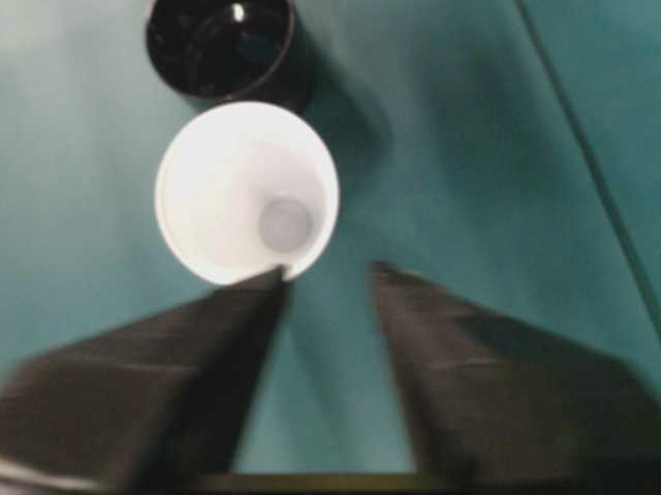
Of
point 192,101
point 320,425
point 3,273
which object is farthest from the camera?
point 3,273

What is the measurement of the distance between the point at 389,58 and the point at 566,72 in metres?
0.09

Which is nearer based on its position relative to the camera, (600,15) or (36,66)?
(600,15)

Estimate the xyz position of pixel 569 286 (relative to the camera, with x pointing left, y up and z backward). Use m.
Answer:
(-0.111, -0.004, -0.316)

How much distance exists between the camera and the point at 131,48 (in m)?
0.37

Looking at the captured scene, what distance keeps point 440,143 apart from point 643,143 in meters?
0.10

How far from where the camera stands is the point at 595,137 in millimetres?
325

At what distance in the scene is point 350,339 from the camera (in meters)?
0.33

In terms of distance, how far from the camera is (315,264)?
13.23 inches

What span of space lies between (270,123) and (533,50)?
14.9 cm

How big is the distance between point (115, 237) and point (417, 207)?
166 millimetres

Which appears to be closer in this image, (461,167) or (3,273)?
(461,167)

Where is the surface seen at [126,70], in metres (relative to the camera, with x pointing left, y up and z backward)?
(0.125, 0.120, -0.370)

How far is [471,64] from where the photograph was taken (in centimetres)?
33.9

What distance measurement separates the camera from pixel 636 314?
0.31 metres

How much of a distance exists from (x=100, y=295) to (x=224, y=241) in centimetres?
8.7

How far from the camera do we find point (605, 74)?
32.8cm

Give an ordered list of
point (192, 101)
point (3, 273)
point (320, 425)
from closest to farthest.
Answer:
point (192, 101) < point (320, 425) < point (3, 273)

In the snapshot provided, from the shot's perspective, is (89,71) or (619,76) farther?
(89,71)

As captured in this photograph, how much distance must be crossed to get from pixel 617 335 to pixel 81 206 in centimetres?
29.2

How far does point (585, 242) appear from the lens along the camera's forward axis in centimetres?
31.8

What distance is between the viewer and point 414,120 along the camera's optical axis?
1.112 ft

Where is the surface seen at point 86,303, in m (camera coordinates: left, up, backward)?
(0.141, -0.014, -0.353)
